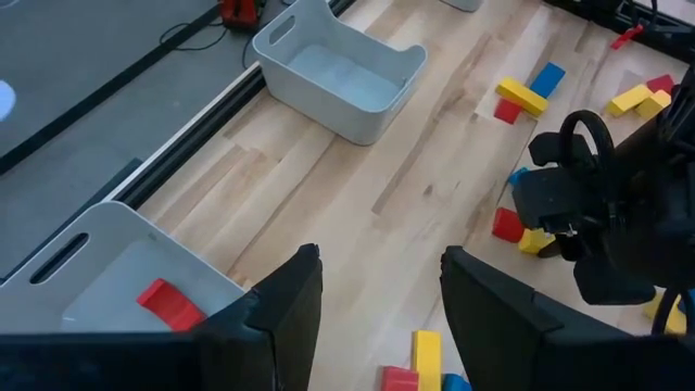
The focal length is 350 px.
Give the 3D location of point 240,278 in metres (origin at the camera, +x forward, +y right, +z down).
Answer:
(0.387, -0.121, 0.088)

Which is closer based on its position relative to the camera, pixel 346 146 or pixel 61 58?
pixel 346 146

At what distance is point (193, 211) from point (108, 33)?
5.904ft

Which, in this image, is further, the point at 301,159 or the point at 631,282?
the point at 301,159

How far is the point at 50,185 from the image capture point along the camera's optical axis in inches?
51.89

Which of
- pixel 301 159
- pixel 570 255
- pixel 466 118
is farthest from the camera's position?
pixel 466 118

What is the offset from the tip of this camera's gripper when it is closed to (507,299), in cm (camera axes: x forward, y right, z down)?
(-3.9, 2.2, 0.1)

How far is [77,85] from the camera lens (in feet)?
5.027

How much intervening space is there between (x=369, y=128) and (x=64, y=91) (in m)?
1.707

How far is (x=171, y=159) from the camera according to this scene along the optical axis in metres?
0.428

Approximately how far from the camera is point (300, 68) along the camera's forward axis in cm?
52.4

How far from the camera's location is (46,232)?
1.238 m

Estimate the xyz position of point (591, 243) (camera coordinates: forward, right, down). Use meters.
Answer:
(0.322, 0.222, 0.042)

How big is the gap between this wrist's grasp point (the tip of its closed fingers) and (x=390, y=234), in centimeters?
31.6

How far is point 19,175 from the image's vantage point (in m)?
1.328

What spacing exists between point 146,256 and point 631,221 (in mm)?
449

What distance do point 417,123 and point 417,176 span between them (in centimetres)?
8.7

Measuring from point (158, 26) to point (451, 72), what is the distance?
5.711 feet

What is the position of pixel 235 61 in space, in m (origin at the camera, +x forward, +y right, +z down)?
(1.649, -0.543, -0.647)

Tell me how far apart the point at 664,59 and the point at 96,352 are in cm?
83.4

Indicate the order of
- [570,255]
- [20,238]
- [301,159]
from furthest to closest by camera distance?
[20,238] → [301,159] → [570,255]

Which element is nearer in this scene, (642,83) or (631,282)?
(631,282)

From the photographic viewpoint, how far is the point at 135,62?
1612 mm

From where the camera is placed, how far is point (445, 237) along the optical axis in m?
0.426

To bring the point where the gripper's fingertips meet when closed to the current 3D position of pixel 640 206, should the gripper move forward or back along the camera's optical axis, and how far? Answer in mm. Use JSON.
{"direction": "forward", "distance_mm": 132}

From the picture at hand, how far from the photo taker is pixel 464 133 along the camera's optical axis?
49.8cm

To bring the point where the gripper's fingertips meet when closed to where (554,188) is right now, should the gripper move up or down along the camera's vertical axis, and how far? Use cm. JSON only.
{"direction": "up", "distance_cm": 2.9}
